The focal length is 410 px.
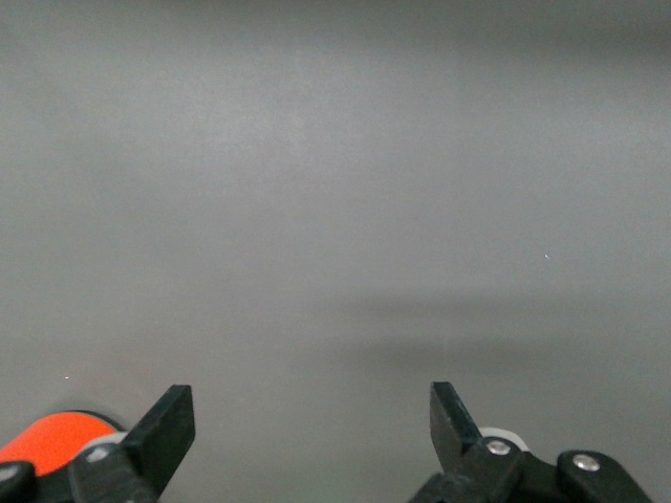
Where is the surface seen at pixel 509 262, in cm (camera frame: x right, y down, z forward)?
(23.8, 0.9, 56.6)

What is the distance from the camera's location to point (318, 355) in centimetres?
59.2

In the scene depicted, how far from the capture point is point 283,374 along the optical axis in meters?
0.597

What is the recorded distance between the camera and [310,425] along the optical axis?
0.610m

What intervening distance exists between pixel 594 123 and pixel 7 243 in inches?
32.60

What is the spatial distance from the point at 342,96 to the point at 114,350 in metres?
0.489

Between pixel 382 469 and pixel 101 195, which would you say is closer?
pixel 101 195

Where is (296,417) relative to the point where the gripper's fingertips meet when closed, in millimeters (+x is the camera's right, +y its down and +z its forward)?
(-54, 180, 444)

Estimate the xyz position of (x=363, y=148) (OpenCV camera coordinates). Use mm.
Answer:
(33, -145, 545)

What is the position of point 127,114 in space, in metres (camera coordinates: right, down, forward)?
(-0.285, -0.191, 0.543)

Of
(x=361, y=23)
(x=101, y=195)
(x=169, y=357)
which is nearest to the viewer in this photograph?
(x=361, y=23)

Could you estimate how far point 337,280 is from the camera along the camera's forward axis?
574 mm

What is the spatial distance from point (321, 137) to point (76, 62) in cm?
34.0

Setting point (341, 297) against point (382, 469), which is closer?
point (341, 297)

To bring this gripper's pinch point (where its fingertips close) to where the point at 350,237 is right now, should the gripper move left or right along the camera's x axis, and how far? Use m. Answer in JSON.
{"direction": "right", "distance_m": 0.027}

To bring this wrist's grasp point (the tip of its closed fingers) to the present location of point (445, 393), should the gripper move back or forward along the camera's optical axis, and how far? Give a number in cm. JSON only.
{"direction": "back", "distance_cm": 2.8}

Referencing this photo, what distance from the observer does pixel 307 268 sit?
572mm

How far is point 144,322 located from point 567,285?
1.998ft

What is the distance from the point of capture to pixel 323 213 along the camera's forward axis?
1.835 ft

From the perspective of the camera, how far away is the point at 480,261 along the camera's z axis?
56.6cm

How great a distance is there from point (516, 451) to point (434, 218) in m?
0.474

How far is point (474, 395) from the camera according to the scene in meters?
0.597

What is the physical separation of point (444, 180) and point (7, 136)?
1.961ft

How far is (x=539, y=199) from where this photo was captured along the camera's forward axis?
1.811 ft

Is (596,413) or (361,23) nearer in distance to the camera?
(361,23)

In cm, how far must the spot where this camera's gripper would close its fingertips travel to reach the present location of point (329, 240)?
41.0

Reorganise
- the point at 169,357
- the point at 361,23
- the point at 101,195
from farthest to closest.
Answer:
the point at 169,357 > the point at 101,195 > the point at 361,23
